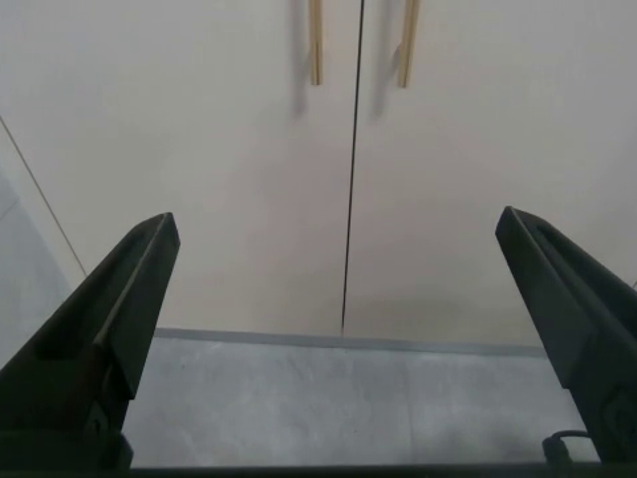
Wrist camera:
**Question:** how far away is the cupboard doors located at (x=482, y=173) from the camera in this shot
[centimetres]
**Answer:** 48.5 cm

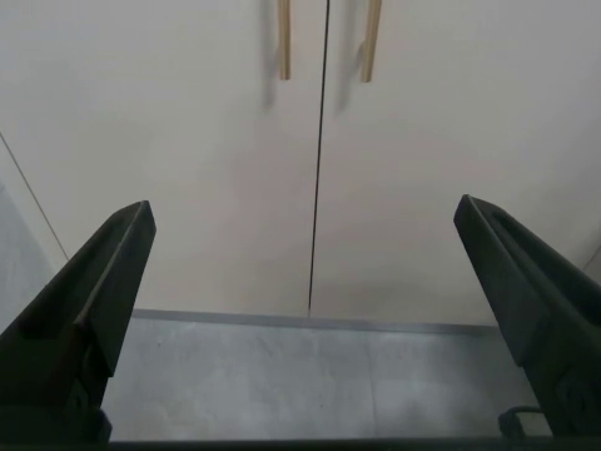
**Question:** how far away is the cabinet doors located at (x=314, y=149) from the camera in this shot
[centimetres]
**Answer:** 47.9 cm

